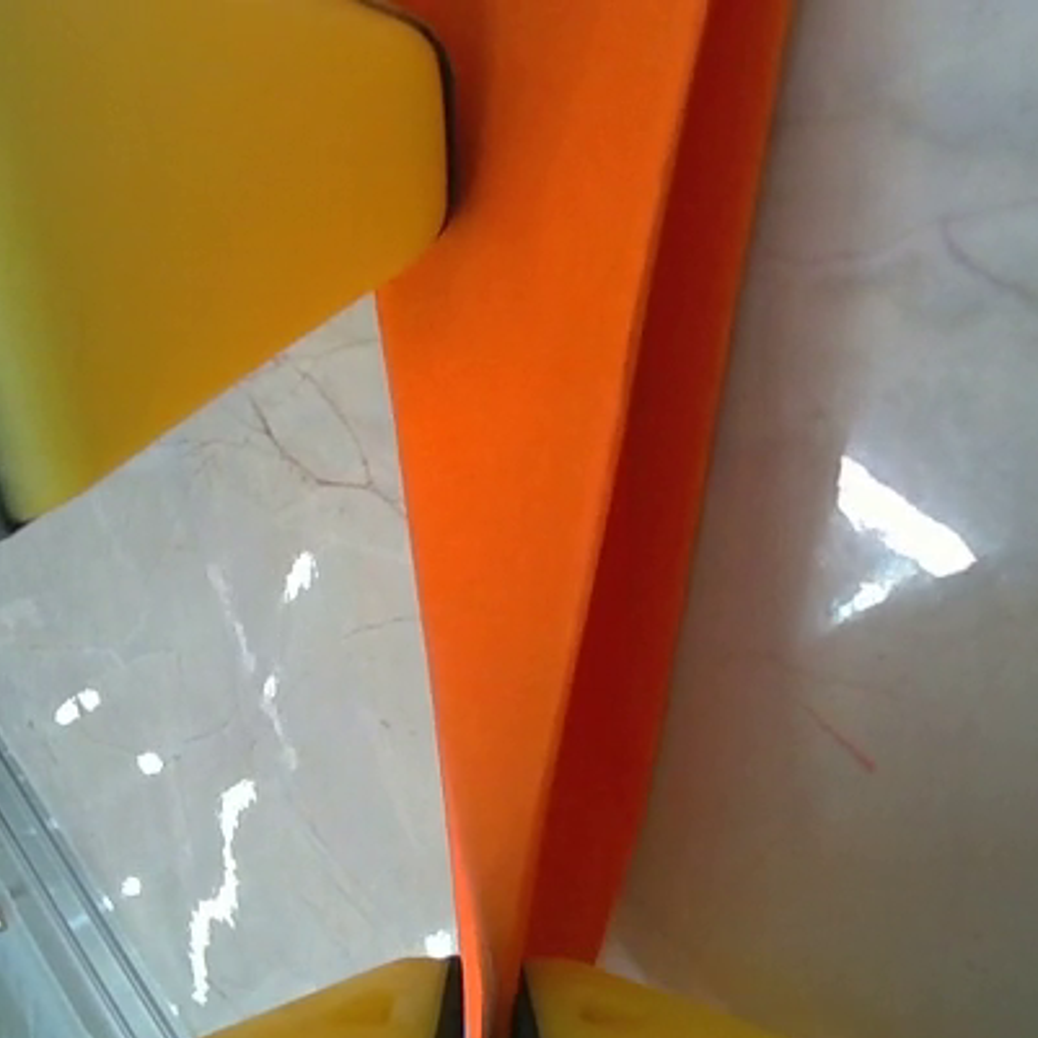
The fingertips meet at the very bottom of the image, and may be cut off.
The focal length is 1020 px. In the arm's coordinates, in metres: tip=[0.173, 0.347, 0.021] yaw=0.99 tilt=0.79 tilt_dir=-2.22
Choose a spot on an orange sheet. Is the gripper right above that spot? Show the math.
Orange sheet: at (560, 330)
Spot straight below the gripper: (584, 934)
Error right in the picture ≈ 0.001 m
Error up in the picture ≈ 0.059 m
Picture right, in the arm's axes = (cos(yaw), sin(yaw)) = (cos(0.99), sin(0.99)) = (0.549, 0.836)
Picture up, in the arm's axes = (-sin(yaw), cos(yaw)) = (-0.836, 0.549)
Move = error right × picture right + error up × picture up = 0.001 × (0.549, 0.836) + 0.059 × (-0.836, 0.549) = (-0.049, 0.033) m
Target = tip + move = (0.173, 0.347) + (-0.049, 0.033) = (0.124, 0.380) m
Distance to move = √((-0.049)² + 0.033²) = 0.059 m
Lined up (within 0.02 m)? 0.059 ≥ 0.02, so no
